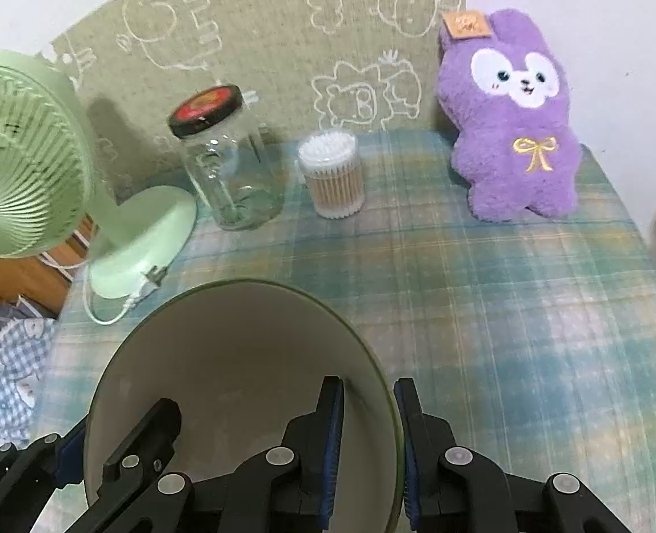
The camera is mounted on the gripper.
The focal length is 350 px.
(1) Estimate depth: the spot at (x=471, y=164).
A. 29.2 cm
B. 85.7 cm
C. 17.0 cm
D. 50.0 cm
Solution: A. 29.2 cm
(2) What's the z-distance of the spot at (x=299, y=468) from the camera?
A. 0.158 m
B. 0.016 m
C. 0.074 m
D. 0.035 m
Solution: C. 0.074 m
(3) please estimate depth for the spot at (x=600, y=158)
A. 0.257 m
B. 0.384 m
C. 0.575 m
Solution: B. 0.384 m
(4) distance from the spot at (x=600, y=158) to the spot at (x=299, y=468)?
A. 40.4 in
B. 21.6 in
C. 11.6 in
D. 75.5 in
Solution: B. 21.6 in
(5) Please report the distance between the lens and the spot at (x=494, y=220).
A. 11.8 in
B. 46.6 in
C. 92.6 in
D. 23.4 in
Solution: A. 11.8 in
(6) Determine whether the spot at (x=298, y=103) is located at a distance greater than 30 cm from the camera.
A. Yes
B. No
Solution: A. Yes
